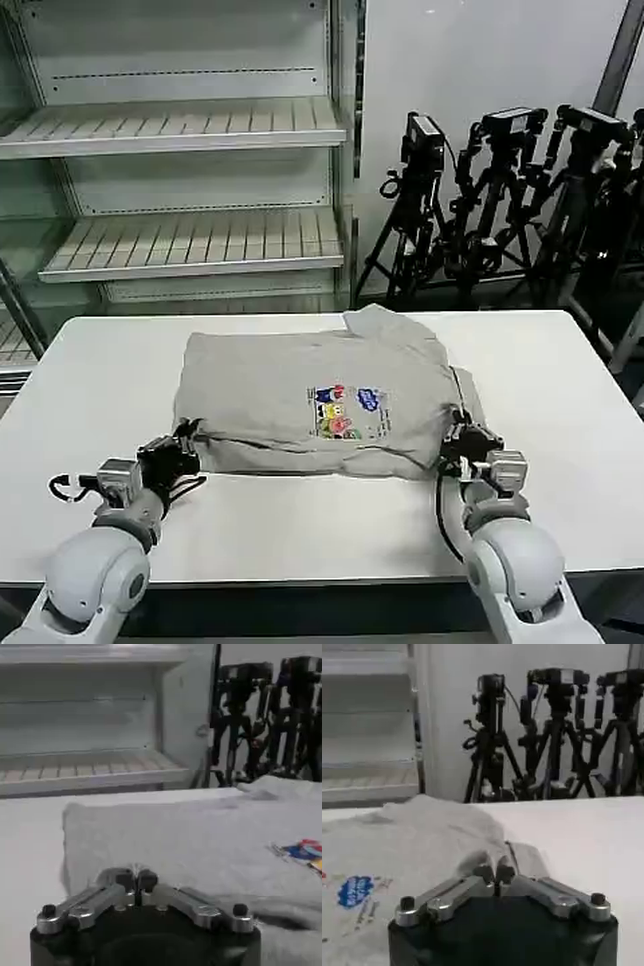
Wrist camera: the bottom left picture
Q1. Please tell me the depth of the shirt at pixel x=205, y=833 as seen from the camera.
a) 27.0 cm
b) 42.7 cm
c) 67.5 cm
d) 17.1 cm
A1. b

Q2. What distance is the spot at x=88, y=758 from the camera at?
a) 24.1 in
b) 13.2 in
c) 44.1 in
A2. c

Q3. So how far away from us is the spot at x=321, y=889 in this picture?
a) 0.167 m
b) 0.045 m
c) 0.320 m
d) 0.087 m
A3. c

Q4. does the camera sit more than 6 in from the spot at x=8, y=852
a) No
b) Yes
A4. b

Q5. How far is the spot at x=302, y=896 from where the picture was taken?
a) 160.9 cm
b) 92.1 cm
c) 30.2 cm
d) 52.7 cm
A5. c

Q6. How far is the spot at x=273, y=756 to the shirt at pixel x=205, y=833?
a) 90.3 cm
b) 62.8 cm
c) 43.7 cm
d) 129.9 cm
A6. a

